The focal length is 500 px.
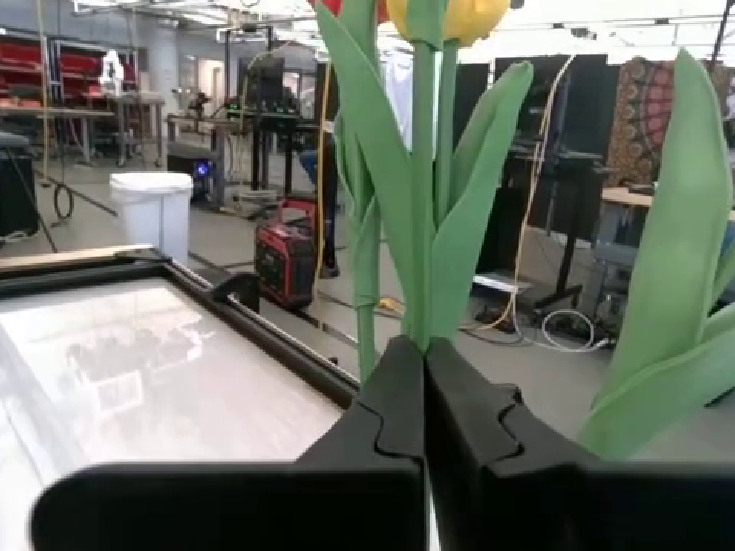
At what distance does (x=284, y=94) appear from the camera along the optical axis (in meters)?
4.96

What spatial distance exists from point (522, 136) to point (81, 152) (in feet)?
15.21

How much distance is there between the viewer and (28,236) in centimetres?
375.9

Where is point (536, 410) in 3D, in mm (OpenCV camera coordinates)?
(823, 659, 2386)

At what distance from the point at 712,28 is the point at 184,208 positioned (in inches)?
168.55

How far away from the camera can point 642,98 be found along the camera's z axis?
144.52 inches

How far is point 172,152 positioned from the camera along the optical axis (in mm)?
5358

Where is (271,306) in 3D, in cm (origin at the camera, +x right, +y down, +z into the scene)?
(-63.5, 20.9, 330.2)

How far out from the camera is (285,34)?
5124 millimetres

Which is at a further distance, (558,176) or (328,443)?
(558,176)

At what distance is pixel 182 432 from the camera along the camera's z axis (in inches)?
15.56

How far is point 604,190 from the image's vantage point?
10.561 feet

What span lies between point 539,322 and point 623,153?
55.70 inches

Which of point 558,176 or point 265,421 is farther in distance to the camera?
point 558,176

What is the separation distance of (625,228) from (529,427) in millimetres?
3745

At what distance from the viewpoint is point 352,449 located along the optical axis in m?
0.06

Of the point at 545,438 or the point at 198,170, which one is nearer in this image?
the point at 545,438
